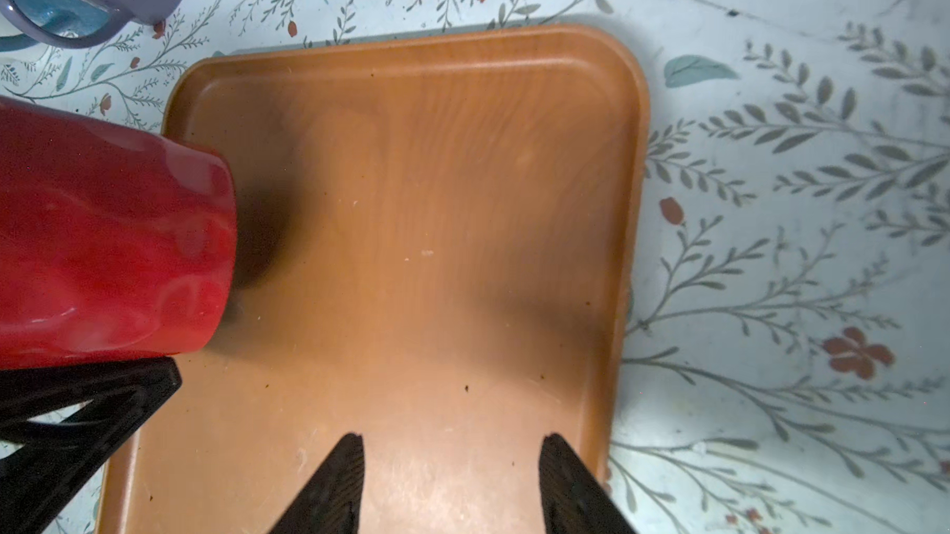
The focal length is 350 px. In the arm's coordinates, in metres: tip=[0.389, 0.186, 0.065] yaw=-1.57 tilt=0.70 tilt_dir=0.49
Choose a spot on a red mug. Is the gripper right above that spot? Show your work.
Red mug: at (93, 227)
Where the gripper would land: (496, 403)
Gap right in the picture ≈ -0.113 m
Gap up in the picture ≈ 0.061 m
Picture right, in the arm's axes = (cos(yaw), sin(yaw)) = (cos(-1.57), sin(-1.57)) = (0.001, -1.000)
Picture up, in the arm's axes = (-sin(yaw), cos(yaw)) = (1.000, 0.001)
Move = gap right · picture right + gap up · picture up = -0.113 · (0.001, -1.000) + 0.061 · (1.000, 0.001) = (0.061, 0.113) m
Target = tip + move = (0.389, 0.186) + (0.061, 0.113) = (0.450, 0.299) m
Length of the move = √(0.061² + 0.113²) = 0.128 m
Lined up (within 0.02 m)? 0.128 ≥ 0.02, so no
